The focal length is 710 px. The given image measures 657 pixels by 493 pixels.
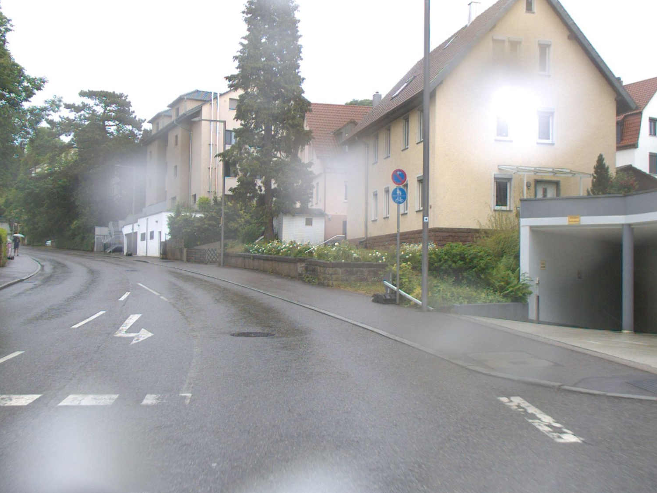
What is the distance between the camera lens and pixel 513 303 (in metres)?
18.0

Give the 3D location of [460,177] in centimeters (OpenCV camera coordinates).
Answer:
(556, -279, 3018)

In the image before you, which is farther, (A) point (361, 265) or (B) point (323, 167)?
(B) point (323, 167)

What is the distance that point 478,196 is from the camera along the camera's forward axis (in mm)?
30375

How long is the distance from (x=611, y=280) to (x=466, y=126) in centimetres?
912

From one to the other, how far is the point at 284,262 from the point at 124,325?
16861 mm

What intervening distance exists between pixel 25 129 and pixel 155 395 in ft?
74.9

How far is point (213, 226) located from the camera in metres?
50.0

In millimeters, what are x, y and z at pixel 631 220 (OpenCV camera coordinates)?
(7265, -599, 17281)

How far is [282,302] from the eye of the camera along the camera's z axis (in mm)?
19759

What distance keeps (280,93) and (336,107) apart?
37.7 feet

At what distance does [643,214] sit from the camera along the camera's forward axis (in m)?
16.9

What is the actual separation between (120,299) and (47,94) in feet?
53.1

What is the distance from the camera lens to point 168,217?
197ft

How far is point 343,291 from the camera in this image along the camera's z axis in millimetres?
23185

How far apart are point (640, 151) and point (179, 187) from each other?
41.1m

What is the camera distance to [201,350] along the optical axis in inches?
415

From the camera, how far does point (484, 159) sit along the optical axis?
30.5 meters

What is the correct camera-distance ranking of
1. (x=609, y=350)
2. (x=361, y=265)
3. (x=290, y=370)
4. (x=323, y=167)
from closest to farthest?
(x=290, y=370) → (x=609, y=350) → (x=361, y=265) → (x=323, y=167)

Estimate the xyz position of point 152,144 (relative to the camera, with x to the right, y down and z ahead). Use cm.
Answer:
(-1901, -1046, 7594)

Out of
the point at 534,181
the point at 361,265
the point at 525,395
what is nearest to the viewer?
the point at 525,395

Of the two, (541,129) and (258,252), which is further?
(258,252)

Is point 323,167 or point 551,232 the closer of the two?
point 551,232
